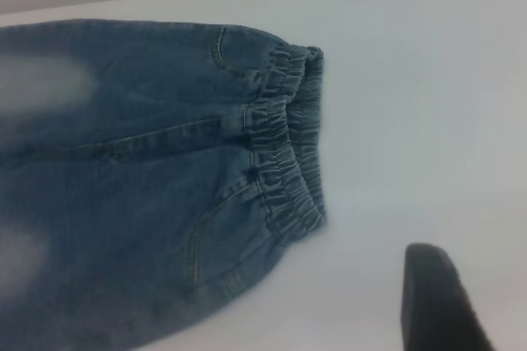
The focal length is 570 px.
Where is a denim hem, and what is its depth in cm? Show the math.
Position in the image: (282, 118)
Edge pixels: (252, 144), (317, 143)
Size in pixels = sqrt((317 - 252)^2 + (144 - 143)^2) = 65 px
Physical size ≈ 6.3 cm
Distance = focal length * physical size / size in pixels = 570 * 6.3 / 65 = 55.2 cm
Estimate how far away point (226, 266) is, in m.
0.476
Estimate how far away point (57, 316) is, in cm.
47.1
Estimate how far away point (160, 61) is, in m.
0.641
